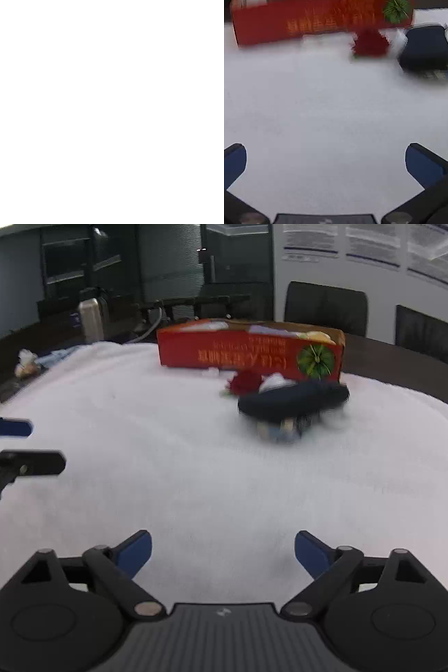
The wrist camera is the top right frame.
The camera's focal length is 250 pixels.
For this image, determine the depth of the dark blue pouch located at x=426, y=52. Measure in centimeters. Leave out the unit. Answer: 29
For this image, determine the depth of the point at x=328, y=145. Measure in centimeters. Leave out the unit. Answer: 24
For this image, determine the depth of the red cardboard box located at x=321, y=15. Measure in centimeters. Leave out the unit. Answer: 38
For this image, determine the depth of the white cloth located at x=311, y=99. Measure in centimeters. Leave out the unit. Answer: 29
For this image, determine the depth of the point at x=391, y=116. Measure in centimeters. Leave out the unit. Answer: 26
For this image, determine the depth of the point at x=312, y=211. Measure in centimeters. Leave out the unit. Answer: 18
